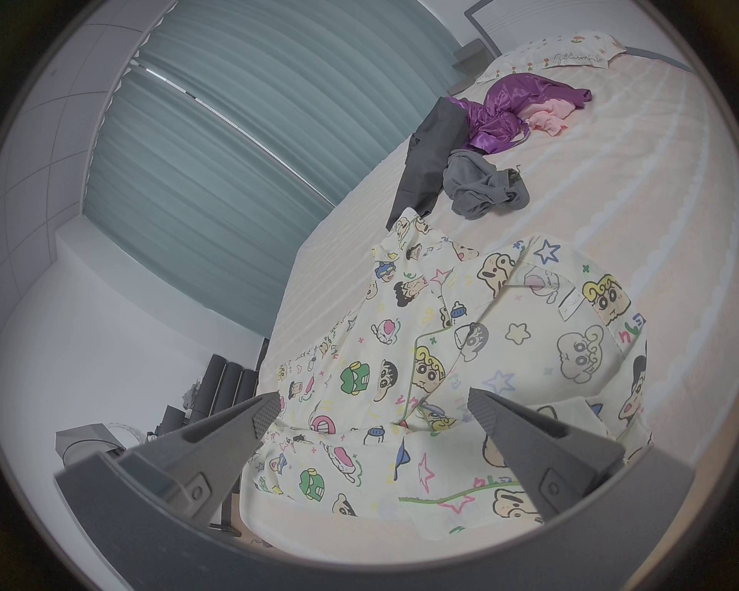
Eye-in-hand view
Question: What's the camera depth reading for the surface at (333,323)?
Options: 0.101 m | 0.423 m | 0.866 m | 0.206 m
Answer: 0.423 m

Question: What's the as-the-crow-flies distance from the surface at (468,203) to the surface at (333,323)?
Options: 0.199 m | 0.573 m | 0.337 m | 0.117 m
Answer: 0.337 m

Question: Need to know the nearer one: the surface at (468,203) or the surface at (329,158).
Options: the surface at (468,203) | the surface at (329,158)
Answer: the surface at (468,203)

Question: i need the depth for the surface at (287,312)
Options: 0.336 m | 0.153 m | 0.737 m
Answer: 0.737 m

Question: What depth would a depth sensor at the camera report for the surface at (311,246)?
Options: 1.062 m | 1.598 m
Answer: 1.062 m

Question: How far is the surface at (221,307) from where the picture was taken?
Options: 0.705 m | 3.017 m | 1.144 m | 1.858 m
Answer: 1.858 m

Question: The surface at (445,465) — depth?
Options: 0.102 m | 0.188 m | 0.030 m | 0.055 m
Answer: 0.102 m

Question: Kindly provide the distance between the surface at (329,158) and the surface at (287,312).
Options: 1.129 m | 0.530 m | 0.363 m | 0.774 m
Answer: 1.129 m

